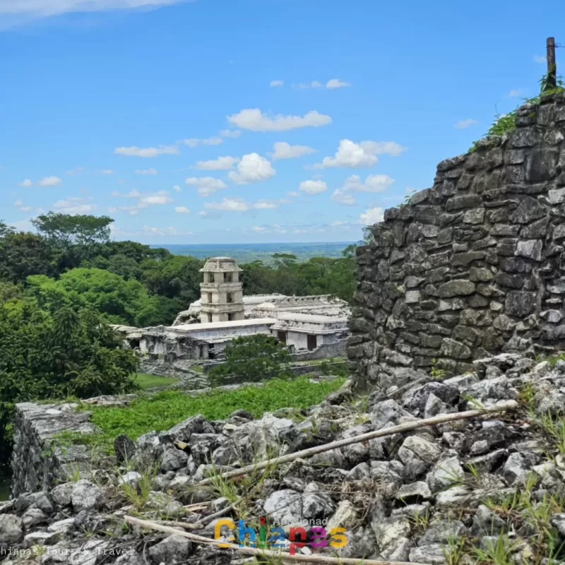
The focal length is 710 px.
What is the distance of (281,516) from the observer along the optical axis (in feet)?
10.5

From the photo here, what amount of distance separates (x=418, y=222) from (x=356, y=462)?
10.2ft

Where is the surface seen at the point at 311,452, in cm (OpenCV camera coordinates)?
(15, 88, 371)

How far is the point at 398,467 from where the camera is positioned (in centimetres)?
341

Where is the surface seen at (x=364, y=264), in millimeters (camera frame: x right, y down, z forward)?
(807, -177, 6992)

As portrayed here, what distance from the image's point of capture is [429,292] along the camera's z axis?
243 inches

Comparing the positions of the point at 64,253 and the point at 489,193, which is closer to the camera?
the point at 489,193

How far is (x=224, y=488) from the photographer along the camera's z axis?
11.5ft

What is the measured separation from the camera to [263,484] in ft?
11.6

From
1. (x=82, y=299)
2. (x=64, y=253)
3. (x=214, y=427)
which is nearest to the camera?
(x=214, y=427)

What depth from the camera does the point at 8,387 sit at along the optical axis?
16172 millimetres

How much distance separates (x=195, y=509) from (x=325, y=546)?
76cm

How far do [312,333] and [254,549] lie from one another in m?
34.1

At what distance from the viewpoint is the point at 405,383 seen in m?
5.65

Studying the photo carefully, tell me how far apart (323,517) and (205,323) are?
1578 inches

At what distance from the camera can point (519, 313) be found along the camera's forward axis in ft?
18.0

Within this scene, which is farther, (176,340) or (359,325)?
(176,340)

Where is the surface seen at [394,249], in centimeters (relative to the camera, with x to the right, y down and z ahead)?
(103, -30, 654)

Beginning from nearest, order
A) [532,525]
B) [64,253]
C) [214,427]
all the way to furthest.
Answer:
[532,525] < [214,427] < [64,253]

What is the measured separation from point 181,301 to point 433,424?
56.8 meters

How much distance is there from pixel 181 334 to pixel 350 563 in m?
34.8

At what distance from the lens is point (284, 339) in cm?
3947

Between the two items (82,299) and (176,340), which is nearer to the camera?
(176,340)
